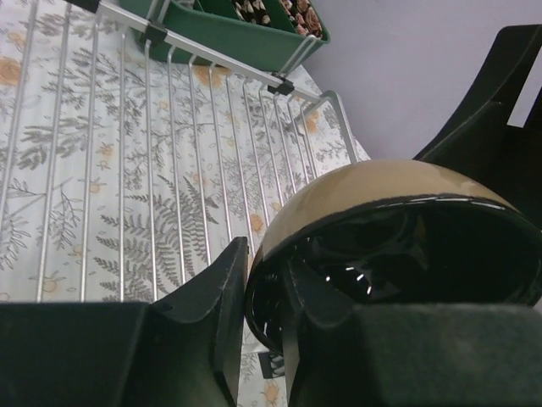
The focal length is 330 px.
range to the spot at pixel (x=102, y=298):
25.5 centimetres
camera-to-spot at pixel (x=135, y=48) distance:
38.0 centimetres
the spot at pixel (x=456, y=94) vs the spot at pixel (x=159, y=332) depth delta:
51.0 centimetres
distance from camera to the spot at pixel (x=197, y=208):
34.4 centimetres
